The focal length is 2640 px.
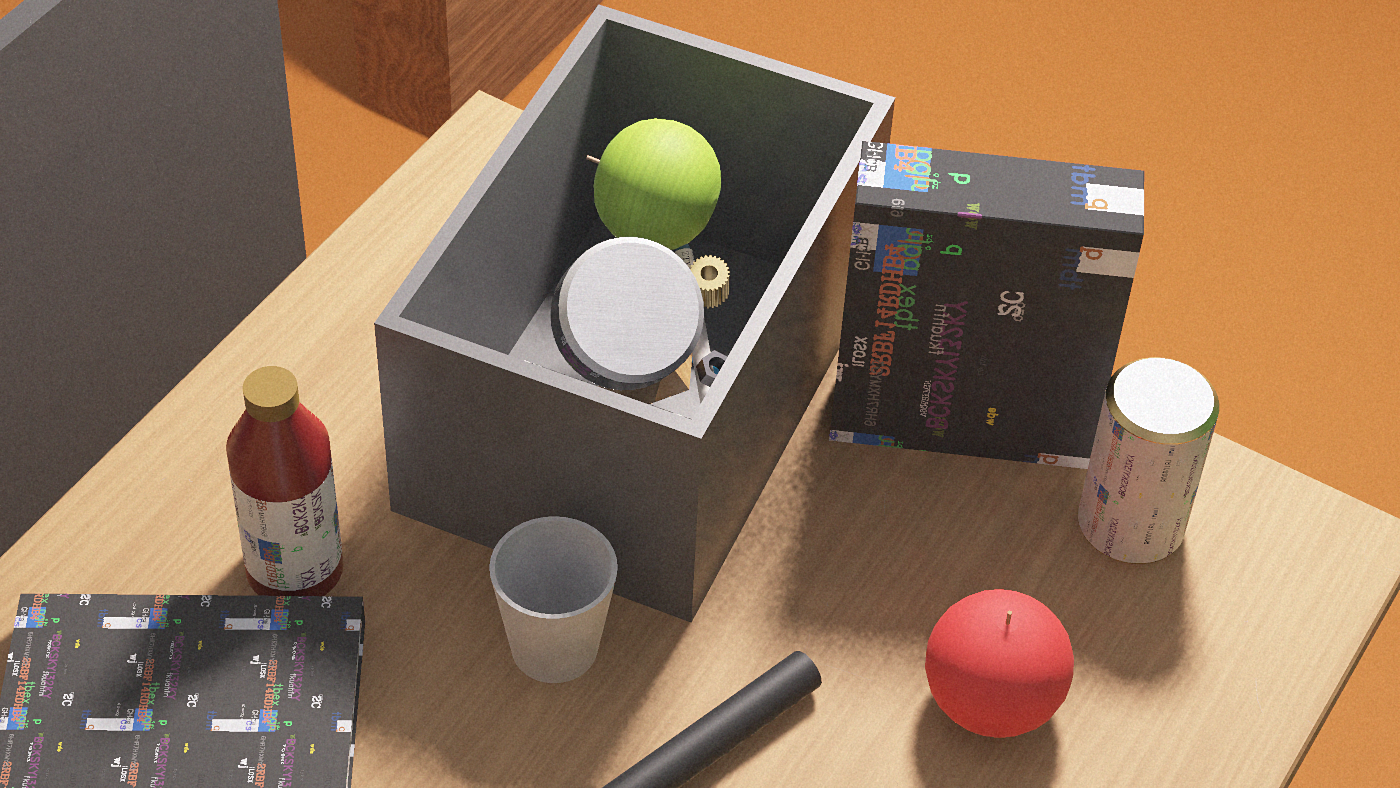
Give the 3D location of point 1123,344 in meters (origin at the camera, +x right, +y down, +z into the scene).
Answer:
(0.466, -0.054, 2.903)

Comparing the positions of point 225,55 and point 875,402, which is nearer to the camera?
point 875,402

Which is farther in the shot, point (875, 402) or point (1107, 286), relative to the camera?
point (875, 402)

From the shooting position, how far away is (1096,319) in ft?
5.071

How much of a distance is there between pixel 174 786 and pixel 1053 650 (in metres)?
0.491

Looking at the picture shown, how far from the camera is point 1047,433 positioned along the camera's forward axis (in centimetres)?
162.7

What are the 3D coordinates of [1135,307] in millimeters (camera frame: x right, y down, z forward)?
(485, -96, 2940)

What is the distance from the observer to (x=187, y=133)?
6.268 ft

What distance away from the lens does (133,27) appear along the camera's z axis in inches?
70.66

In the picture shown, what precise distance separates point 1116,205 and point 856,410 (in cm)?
22.4

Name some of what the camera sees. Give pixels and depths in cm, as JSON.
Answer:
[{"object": "can", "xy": [627, 313], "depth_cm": 150.4}, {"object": "box", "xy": [984, 302], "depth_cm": 154.6}]

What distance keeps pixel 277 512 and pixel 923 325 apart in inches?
15.51

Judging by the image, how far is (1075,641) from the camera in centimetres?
156.2

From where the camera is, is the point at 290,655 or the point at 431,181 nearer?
the point at 290,655

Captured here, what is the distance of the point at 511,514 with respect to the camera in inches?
61.35

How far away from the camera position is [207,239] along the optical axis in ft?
6.555

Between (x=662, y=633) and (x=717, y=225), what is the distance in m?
0.319

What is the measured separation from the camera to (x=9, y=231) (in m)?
1.772
